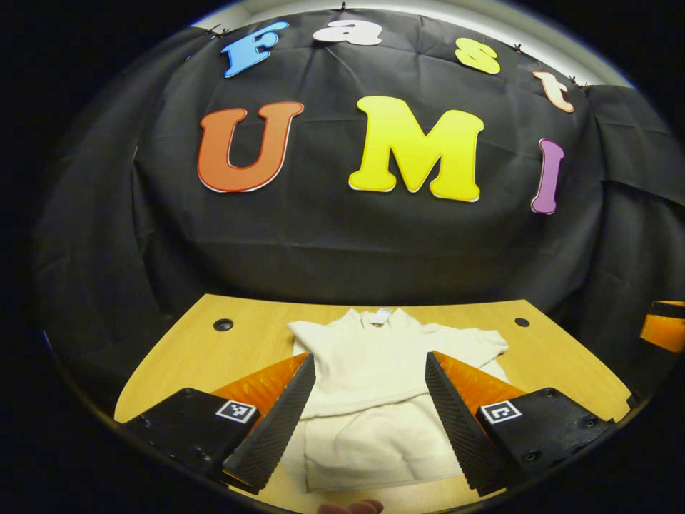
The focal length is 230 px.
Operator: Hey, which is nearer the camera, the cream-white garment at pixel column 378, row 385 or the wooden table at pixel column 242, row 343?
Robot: the cream-white garment
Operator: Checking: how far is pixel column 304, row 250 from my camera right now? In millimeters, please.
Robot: about 599 mm
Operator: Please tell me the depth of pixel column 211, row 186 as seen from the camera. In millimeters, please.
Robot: about 545 mm
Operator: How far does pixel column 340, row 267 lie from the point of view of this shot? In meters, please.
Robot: about 0.612 m
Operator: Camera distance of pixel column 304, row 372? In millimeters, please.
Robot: about 118 mm
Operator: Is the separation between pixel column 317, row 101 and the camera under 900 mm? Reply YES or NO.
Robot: YES
